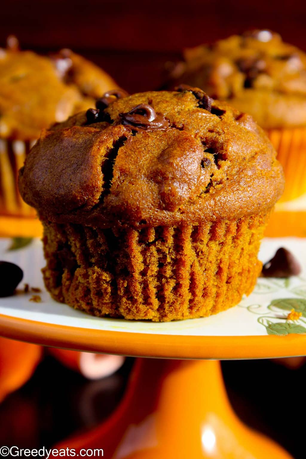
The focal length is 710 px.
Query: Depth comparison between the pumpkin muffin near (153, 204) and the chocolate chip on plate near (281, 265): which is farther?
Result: the chocolate chip on plate
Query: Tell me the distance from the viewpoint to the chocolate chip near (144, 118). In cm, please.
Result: 19.7 centimeters
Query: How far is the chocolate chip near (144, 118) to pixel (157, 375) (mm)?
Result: 81 millimeters
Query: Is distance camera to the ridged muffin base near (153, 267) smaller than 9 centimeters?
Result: no
